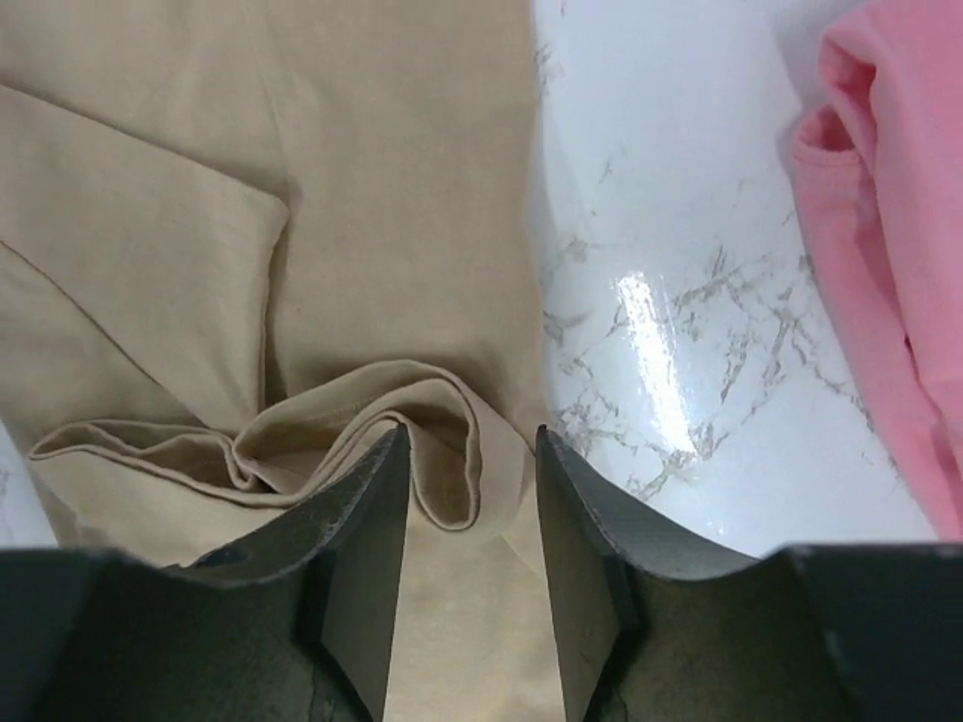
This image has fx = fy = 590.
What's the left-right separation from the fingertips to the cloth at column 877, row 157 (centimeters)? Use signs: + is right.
11.6

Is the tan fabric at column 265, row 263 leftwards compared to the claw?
yes

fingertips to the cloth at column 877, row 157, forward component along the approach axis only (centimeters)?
7.0

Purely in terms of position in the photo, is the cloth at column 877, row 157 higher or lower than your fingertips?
higher

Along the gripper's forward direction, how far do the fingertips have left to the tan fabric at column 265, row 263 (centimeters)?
7.7

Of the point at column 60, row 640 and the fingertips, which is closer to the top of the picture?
the fingertips

